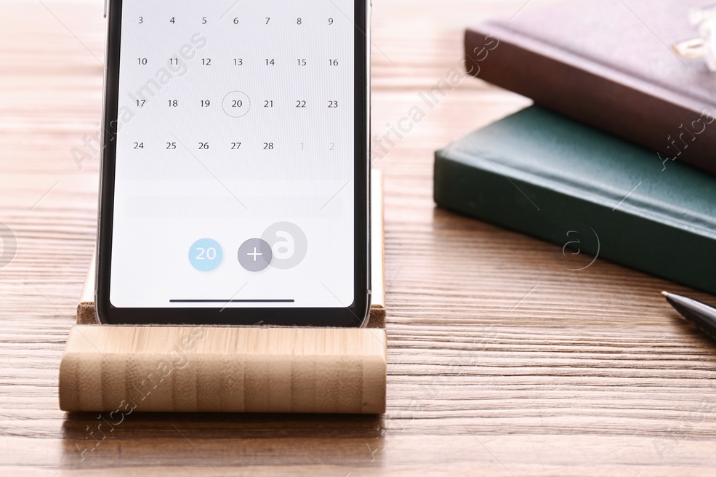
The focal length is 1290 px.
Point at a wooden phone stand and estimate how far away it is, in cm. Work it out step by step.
Position in the image: (231, 358)
Edges: (59, 377), (384, 345)
Size in pixels = √((384 − 59)² + (377 − 345)²) = 327 px
Real size ≈ 8.4 cm
Depth = focal length × real size ÷ size in pixels = 1290 × 8.4 ÷ 327 = 33.1 cm
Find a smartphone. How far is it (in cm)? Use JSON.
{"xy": [235, 89], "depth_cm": 36.3}
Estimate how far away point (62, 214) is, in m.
0.434
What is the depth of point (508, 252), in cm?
41.7
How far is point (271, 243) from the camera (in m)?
0.355
